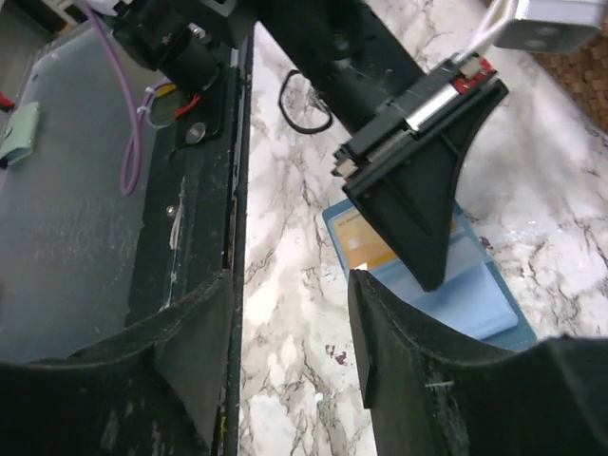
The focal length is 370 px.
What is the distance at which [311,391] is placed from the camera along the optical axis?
286 millimetres

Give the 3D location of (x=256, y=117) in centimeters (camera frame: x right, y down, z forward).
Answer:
(-5.8, -13.1, 42.8)

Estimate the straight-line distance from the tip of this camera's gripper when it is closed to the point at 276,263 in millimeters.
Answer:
196

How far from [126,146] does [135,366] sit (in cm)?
53.4

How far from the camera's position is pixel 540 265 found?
248 millimetres

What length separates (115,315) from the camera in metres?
0.410

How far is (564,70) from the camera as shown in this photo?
0.867 feet

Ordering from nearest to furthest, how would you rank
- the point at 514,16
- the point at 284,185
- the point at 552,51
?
1. the point at 514,16
2. the point at 552,51
3. the point at 284,185

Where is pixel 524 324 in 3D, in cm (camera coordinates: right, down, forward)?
(14.0, 6.0, 23.8)

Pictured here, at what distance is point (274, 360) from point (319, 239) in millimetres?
109

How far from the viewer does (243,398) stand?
0.309 meters

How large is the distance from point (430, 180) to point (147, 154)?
0.406 m

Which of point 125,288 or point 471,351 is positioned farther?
point 125,288

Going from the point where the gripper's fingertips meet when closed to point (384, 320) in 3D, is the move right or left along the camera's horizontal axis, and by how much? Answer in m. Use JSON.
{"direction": "right", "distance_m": 0.025}

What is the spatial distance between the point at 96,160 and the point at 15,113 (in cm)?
30.3

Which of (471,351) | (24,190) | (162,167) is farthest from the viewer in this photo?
(24,190)

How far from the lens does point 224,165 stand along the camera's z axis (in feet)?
1.392

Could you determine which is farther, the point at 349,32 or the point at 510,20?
the point at 349,32

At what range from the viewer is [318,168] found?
36.1 cm

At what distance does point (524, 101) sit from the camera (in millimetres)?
293

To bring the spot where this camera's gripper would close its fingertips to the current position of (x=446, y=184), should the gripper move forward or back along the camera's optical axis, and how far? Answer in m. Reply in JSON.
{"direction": "forward", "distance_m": 0.061}

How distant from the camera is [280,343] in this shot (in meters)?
0.312

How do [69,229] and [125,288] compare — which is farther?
[69,229]

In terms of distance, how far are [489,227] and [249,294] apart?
210mm

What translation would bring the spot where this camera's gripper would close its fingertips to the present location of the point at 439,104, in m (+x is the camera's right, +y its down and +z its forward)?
(0.075, -0.085, 0.044)

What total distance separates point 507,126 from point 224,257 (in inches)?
10.98

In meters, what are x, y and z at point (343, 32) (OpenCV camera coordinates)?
(0.020, -0.109, 0.204)
